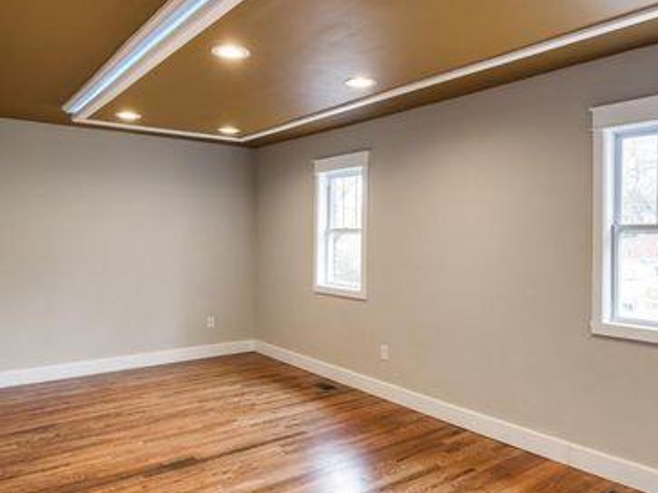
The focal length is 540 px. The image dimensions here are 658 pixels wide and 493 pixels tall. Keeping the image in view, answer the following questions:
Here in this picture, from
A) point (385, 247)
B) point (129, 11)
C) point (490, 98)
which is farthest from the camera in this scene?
point (385, 247)

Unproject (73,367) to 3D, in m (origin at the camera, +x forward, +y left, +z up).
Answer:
(5.21, 2.41, -1.14)

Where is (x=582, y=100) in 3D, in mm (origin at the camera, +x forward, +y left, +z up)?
(3116, -1475, 848)

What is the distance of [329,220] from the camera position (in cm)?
537

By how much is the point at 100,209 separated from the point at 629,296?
4.58 meters

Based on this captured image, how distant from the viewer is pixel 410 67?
319 centimetres

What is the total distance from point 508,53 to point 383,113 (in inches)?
63.4

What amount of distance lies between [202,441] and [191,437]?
0.36 ft

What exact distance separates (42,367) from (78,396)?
2.34ft

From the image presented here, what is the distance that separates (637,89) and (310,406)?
3.14 metres

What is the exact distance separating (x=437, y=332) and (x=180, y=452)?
1.98 metres

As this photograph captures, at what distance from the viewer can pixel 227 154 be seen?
19.9 ft

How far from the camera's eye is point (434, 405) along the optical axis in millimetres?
4105

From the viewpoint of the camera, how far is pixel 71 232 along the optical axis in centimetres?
519

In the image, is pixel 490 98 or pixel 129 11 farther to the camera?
pixel 490 98

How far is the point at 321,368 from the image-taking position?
5.31 meters

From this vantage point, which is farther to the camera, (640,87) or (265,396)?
(265,396)

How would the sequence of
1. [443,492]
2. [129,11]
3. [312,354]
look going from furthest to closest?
[312,354] → [443,492] → [129,11]

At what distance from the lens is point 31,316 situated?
501cm

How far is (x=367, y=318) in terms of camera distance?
4.78m

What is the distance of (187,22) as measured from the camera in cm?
253

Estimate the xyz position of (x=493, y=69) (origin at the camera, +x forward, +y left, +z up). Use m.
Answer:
(3.21, -0.99, 1.06)

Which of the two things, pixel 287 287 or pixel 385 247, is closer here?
pixel 385 247
